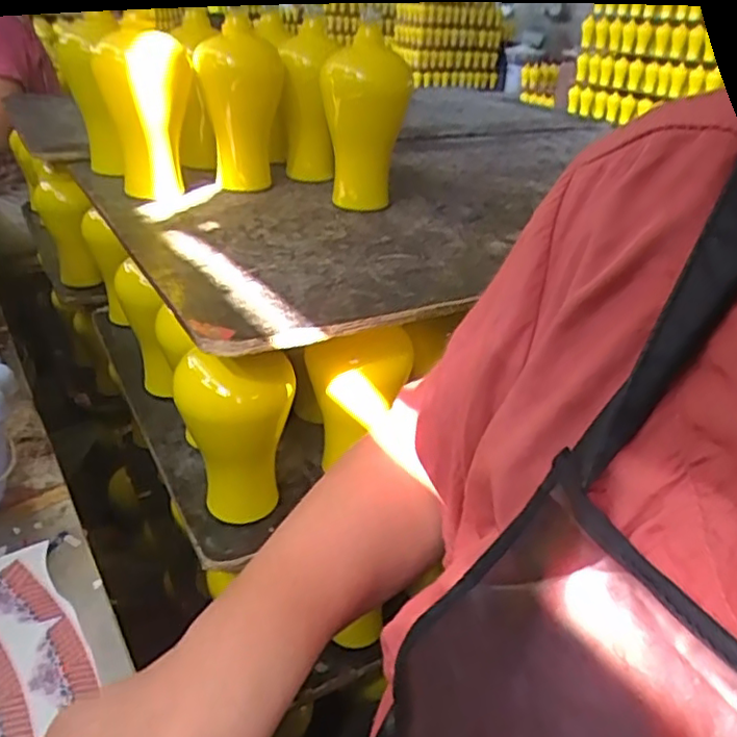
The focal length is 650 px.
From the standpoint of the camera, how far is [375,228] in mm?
712

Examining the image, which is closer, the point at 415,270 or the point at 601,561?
the point at 601,561

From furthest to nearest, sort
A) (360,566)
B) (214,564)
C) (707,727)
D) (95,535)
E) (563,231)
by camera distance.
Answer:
1. (95,535)
2. (214,564)
3. (360,566)
4. (563,231)
5. (707,727)

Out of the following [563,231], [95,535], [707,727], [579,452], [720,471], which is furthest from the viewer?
[95,535]

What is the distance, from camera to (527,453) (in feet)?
0.78

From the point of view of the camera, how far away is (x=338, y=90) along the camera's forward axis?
2.392 feet

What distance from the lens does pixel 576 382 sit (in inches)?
9.09

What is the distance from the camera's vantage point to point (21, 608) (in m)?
0.44

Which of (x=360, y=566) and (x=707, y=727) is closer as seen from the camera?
(x=707, y=727)

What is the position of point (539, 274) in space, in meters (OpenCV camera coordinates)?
(0.070, -0.039, 0.266)

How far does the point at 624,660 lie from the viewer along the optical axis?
18.0 centimetres

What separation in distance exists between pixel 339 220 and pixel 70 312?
0.59 m

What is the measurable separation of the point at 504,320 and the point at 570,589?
12.1 cm

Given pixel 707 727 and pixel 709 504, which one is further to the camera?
pixel 709 504

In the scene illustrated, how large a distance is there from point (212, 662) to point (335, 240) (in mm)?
470

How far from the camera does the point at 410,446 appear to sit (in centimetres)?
38.0

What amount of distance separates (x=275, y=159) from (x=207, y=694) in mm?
822

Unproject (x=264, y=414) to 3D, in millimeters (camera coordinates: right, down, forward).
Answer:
(-88, 39, 549)

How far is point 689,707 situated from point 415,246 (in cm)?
55.0

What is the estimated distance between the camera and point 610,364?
0.733 feet

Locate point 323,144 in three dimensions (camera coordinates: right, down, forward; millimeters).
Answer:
(-62, -307, 888)

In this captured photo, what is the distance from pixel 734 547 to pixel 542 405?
7.9 centimetres

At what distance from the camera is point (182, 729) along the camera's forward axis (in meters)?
0.27
